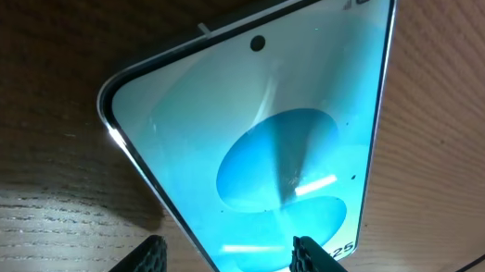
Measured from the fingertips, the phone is 0.05 metres away.
